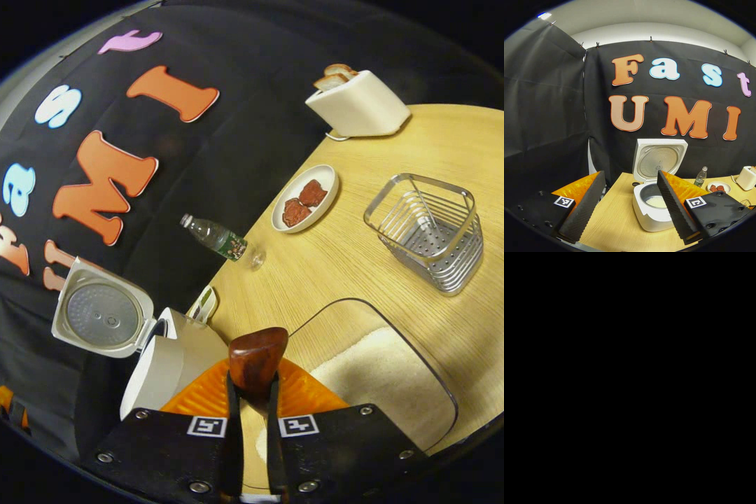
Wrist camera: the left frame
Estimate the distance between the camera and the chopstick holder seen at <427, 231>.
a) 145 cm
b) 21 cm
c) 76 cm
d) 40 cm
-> b
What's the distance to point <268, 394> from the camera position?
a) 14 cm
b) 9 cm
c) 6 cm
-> b
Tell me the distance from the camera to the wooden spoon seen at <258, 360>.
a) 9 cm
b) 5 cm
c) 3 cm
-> a
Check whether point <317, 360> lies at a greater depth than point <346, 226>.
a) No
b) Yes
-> a
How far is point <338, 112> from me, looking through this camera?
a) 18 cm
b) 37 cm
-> b
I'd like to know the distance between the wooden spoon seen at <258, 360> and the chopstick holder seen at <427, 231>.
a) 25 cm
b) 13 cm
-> a
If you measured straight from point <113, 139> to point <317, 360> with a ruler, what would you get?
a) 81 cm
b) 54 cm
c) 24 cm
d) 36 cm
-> a
